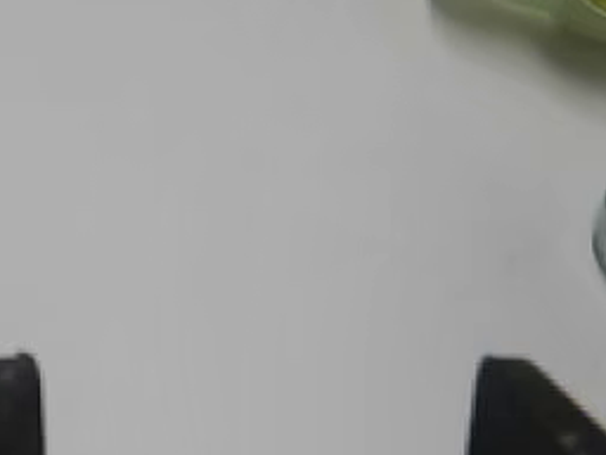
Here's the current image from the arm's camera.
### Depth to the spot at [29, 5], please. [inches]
around 20.0 in

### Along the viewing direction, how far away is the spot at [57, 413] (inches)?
around 15.3 in

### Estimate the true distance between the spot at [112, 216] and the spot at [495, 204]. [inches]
around 6.0 in

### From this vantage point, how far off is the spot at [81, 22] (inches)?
around 19.9 in

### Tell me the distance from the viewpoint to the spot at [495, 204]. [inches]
around 18.5 in

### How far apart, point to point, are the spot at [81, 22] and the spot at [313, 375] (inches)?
around 7.8 in

